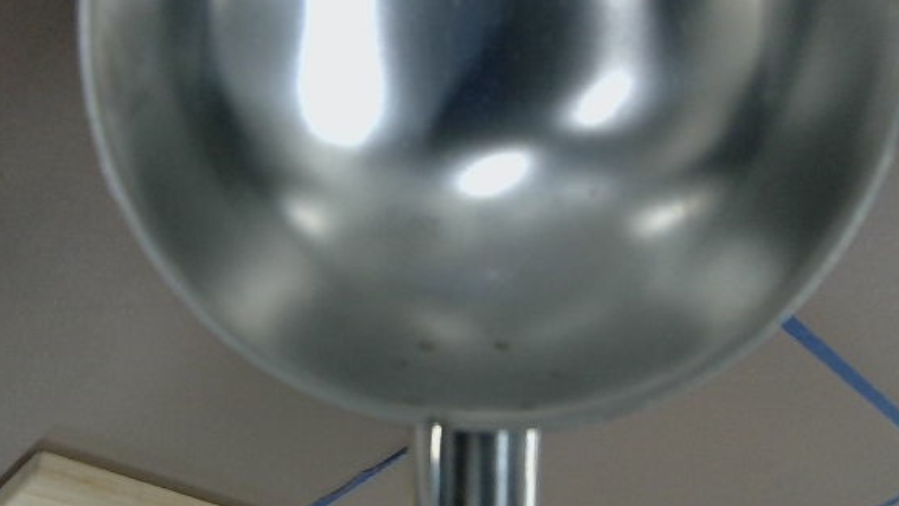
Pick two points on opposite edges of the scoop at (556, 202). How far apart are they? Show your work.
Actual size ≈ 12.6 cm
Edge pixels: (121, 202), (867, 202)
Apparent size = 867 - 121 = 746 px
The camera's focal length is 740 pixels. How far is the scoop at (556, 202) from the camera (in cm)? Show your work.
Distance = focal length × actual size / apparent size = 740 × 12.6 / 746 = 12.5 cm
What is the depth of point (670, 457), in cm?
51.8
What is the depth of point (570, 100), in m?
0.121
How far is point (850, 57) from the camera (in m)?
0.122
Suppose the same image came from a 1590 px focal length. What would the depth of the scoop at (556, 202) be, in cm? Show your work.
Distance = focal length × actual size / apparent size = 1590 × 12.6 / 746 = 26.9 cm
